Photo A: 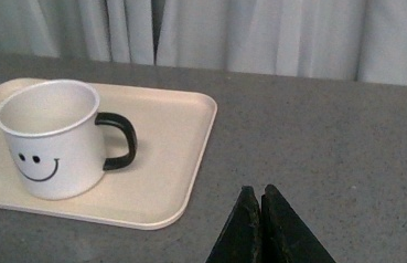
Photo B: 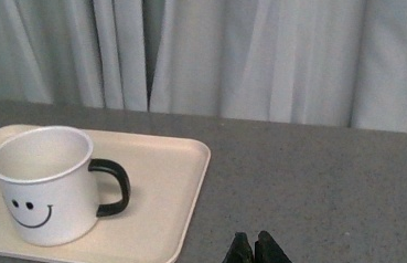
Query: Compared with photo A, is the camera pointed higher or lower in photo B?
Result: Higher.
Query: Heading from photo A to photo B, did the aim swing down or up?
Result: Up.
